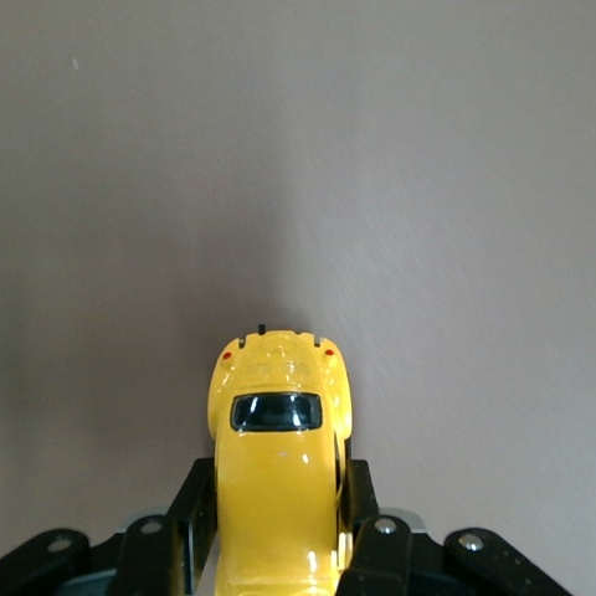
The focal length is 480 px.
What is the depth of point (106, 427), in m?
0.187
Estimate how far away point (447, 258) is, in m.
0.193
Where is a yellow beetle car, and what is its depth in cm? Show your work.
Pixel: (279, 391)
Opposite edges: (215, 460), (345, 460)
Size in pixels = 345 - 215 = 130 px
Actual size ≈ 3.8 cm
Distance from the camera = focal length · actual size / size in pixels = 480 · 3.8 / 130 = 14.0 cm
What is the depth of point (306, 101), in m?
0.185
